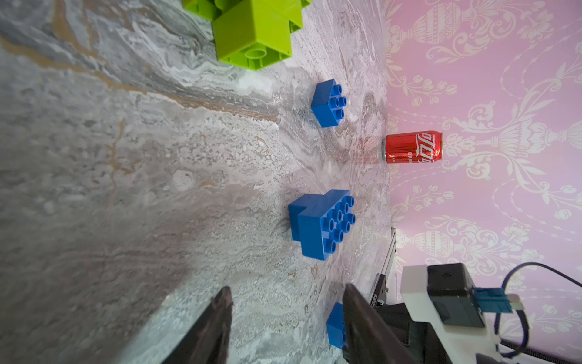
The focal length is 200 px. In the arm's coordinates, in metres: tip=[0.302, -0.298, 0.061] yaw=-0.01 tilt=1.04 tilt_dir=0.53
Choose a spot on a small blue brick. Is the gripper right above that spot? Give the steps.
Small blue brick: pixel (336, 325)
Going straight down, the gripper lands at: (223, 268)
Gap right in the picture ≈ 0.153 m
Gap up in the picture ≈ -0.113 m
Picture right, in the arm's axes = (cos(yaw), sin(yaw)) = (cos(-0.01), sin(-0.01)) = (1.000, -0.010)
Picture up, in the arm's axes = (-sin(yaw), cos(yaw)) = (0.010, 1.000)
Move = gap right × picture right + gap up × picture up = 0.153 × (1.000, -0.010) + (-0.113) × (0.010, 1.000) = (0.152, -0.115) m
Target = tip + move = (0.302, -0.298) + (0.152, -0.115) = (0.454, -0.413) m
Length of the move = √(0.152² + (-0.115)²) = 0.191 m
Lined up (within 0.02 m)? 0.191 ≥ 0.02, so no
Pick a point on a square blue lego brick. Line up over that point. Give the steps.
Square blue lego brick: pixel (328, 102)
Going straight down, the gripper lands at: (223, 268)
Gap right in the picture ≈ 0.108 m
Gap up in the picture ≈ 0.118 m
Picture right, in the arm's axes = (cos(yaw), sin(yaw)) = (cos(-0.01), sin(-0.01)) = (1.000, -0.010)
Picture up, in the arm's axes = (-sin(yaw), cos(yaw)) = (0.010, 1.000)
Move = gap right × picture right + gap up × picture up = 0.108 × (1.000, -0.010) + 0.118 × (0.010, 1.000) = (0.109, 0.117) m
Target = tip + move = (0.302, -0.298) + (0.109, 0.117) = (0.411, -0.181) m
Length of the move = √(0.109² + 0.117²) = 0.160 m
Already lined up (within 0.02 m)? 0.160 ≥ 0.02, so no
